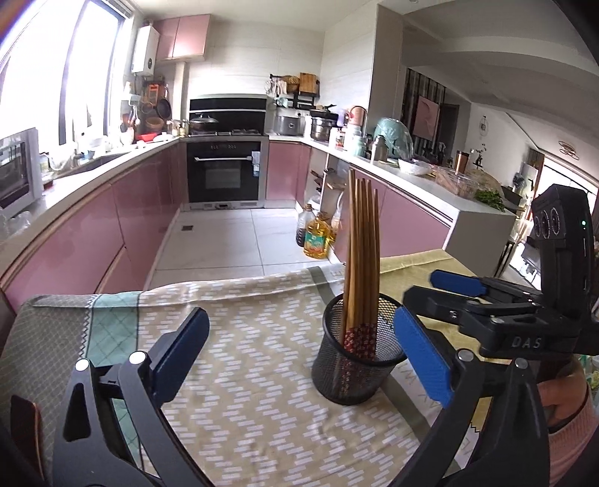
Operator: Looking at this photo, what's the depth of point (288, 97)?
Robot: Approximately 2.33 m.
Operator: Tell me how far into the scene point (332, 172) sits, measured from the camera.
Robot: Approximately 1.68 m.
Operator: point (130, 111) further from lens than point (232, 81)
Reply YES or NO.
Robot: NO.
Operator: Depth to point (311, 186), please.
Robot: Approximately 2.08 m.
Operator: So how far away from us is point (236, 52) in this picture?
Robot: Approximately 1.90 m.
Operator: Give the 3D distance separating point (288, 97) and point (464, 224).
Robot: Approximately 2.46 m.
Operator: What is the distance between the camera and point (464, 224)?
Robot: Approximately 0.64 m.
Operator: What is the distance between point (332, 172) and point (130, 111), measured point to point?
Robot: Approximately 1.95 m.
